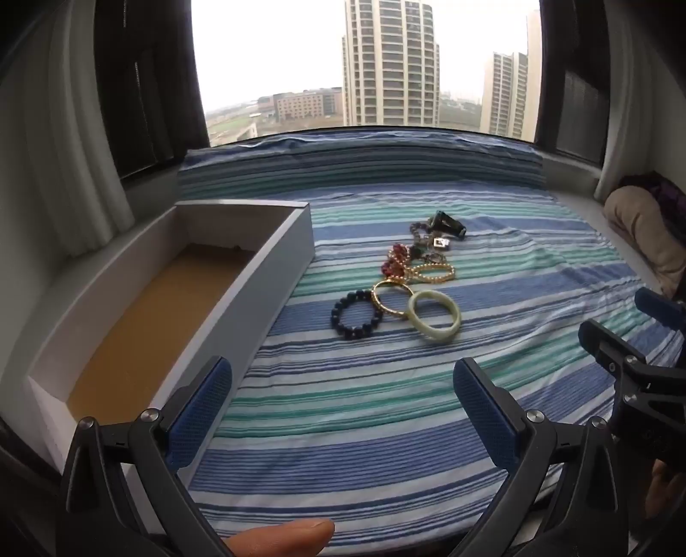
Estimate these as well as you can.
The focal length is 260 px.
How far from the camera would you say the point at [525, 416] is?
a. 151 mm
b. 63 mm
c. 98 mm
b.

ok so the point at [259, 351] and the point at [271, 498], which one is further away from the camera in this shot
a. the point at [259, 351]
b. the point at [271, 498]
a.

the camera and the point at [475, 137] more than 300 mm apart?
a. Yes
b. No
a.

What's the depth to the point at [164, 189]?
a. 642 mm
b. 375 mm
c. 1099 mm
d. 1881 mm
a.

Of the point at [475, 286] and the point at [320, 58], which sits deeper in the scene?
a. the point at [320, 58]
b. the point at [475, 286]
a.

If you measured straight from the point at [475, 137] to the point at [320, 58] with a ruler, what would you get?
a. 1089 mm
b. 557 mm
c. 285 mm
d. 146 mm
b.

